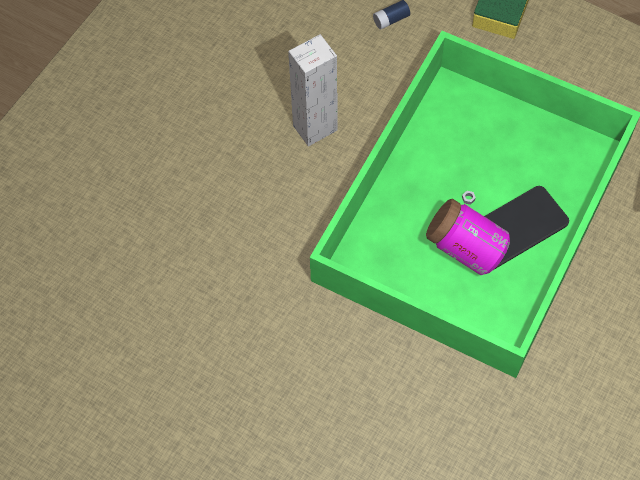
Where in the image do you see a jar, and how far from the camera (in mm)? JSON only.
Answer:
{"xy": [468, 237], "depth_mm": 1588}

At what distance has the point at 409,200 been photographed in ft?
5.608

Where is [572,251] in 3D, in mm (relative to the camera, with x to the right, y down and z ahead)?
(326, 15, 1592)

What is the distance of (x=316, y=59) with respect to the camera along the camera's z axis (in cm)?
159.4

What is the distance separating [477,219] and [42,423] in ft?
2.023

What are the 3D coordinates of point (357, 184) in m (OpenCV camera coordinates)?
(0.050, -0.074, 1.640)

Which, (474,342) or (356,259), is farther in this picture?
(356,259)

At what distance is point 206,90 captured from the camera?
179.7 cm

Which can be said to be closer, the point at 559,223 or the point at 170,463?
the point at 170,463

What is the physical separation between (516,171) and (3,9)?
5.572ft

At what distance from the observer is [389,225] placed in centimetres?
169.3

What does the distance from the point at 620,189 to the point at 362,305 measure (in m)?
0.401

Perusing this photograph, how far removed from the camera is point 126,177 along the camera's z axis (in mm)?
1735

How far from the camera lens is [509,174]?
1.725 m

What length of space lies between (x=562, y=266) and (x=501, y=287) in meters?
0.100

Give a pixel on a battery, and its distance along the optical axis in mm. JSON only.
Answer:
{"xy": [391, 14], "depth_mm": 1823}

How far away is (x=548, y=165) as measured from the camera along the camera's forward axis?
5.679 ft

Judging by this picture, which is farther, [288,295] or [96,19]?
[96,19]

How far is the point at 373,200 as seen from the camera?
171.0 cm
